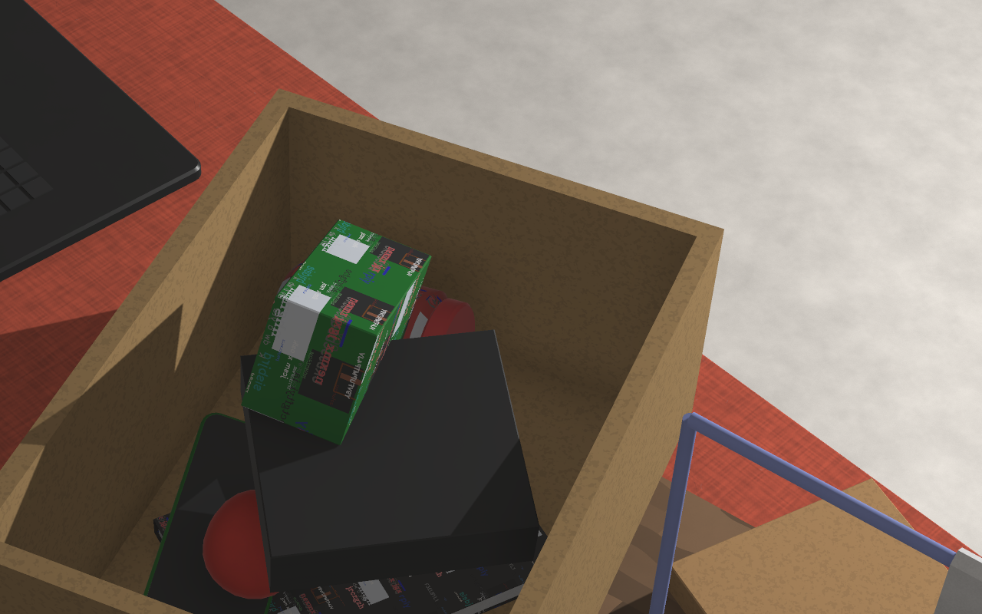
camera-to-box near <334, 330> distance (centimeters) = 128
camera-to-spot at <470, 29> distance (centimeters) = 284
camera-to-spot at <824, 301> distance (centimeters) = 255
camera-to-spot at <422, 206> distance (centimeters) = 147
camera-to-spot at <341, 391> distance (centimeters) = 129
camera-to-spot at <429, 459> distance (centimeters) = 130
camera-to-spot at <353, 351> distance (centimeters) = 128
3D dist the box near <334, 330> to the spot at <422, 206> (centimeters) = 21
